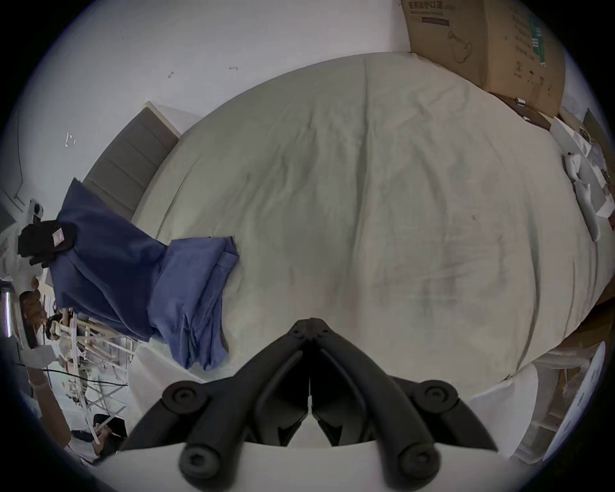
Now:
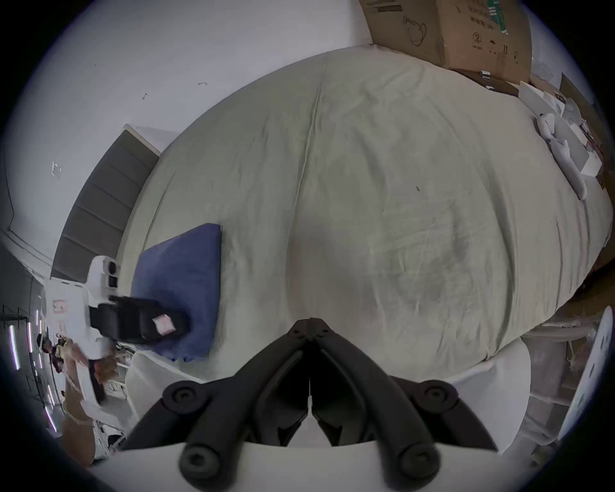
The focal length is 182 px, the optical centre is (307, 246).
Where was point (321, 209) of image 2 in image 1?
[385, 223]
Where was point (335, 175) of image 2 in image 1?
[398, 190]
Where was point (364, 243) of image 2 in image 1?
[427, 265]
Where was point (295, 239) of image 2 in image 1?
[356, 251]
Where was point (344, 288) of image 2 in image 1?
[406, 308]
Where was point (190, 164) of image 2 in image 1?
[219, 150]
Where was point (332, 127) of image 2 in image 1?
[388, 136]
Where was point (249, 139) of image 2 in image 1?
[292, 132]
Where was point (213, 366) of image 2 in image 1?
hidden
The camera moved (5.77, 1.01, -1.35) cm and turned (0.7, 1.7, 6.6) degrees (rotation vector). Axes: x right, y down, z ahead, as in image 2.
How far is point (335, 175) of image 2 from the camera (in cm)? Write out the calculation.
In image 1: (398, 190)
Lens distortion: too large to triangulate
Depth ≈ 20.5 cm
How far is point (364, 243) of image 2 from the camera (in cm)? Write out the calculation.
In image 1: (427, 265)
Lens distortion: too large to triangulate
Depth ≈ 16.5 cm
